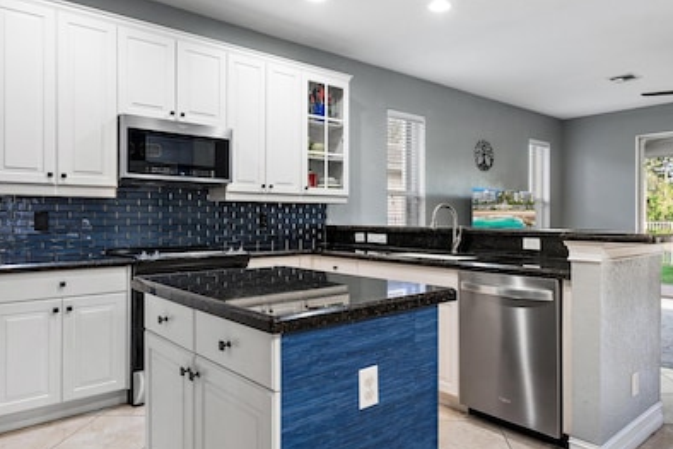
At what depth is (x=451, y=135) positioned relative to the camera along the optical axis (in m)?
6.40

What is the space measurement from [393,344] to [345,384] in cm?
22

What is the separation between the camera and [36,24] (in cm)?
319

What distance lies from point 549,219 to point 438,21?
16.2ft

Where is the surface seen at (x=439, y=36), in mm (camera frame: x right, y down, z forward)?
(945, -1699, 4636)

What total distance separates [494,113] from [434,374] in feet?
19.5

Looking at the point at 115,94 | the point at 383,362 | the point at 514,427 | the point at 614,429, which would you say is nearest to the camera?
the point at 383,362

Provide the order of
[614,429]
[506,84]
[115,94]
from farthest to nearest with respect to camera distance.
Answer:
[506,84]
[115,94]
[614,429]

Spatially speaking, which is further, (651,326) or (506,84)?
(506,84)

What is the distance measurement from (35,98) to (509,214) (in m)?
5.08

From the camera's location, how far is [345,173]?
471cm

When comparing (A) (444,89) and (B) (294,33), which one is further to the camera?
(A) (444,89)

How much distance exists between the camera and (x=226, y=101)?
3.98 m

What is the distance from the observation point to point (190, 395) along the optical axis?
1.77 meters

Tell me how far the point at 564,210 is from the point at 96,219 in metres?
7.01

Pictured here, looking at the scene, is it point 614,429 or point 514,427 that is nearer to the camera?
point 614,429

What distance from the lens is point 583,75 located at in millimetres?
5779

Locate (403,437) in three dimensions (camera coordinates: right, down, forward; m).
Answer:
(0.22, 0.68, 1.65)

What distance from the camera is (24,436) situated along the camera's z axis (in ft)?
9.59

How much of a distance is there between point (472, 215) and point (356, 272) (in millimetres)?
3179

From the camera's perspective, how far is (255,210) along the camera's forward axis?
4519 millimetres

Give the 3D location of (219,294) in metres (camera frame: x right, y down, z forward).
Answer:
(-0.37, 0.22, 1.70)

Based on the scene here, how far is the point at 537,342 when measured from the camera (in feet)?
8.53
